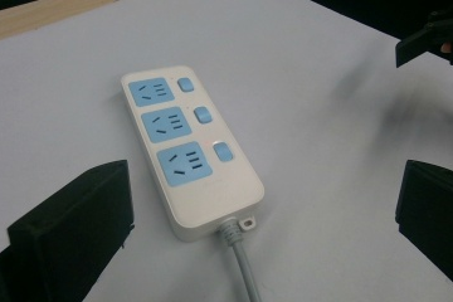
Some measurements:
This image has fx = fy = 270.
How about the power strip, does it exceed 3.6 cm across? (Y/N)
Y.
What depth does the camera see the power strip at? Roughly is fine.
Approximately 20 cm.
